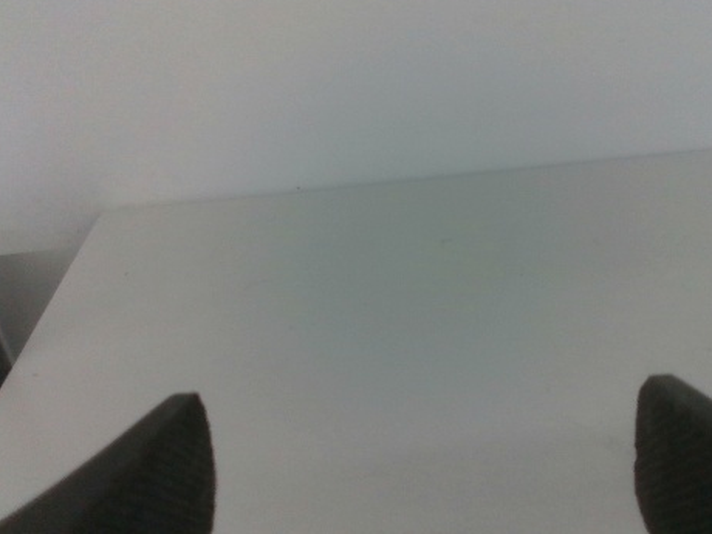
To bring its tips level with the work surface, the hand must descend 18.4 centimeters.
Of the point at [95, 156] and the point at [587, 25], the point at [95, 156] is lower.
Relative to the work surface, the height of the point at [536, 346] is 0.0 centimeters.
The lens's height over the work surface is 27.1 centimeters.
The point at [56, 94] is 10.6 centimeters above the work surface.
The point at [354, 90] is 9.0 centimeters above the work surface.
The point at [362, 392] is 0.0 centimeters above the work surface.
